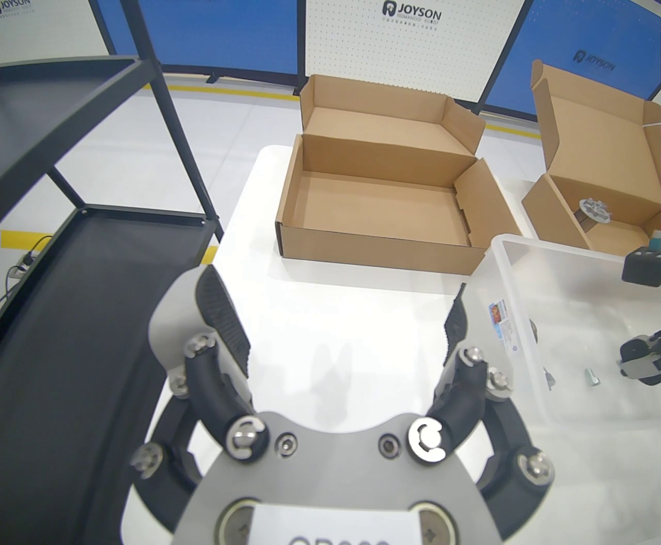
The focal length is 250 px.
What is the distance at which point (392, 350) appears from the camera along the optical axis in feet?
0.929

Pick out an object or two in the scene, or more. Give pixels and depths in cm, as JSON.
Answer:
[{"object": "black metal shelf cart", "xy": [77, 290], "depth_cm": 49.2}]

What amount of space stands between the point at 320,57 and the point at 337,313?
6.078 ft

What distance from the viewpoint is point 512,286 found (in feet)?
0.781

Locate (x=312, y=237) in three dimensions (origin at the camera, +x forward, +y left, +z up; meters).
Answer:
(0.299, 0.015, 0.044)

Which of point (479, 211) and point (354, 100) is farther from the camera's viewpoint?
point (354, 100)

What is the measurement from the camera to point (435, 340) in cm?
29.4

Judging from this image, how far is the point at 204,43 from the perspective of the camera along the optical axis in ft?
5.018

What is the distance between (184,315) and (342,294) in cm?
24.3

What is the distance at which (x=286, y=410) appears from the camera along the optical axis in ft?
0.789

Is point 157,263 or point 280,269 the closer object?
point 280,269

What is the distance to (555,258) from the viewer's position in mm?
282

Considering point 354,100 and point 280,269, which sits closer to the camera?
point 280,269

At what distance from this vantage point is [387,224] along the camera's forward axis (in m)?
0.397

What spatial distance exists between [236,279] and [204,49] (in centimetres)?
207.8

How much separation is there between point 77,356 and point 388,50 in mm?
2064

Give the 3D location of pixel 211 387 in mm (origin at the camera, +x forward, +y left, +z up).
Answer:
(74, 35, -35)

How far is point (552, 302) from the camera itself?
34.8cm
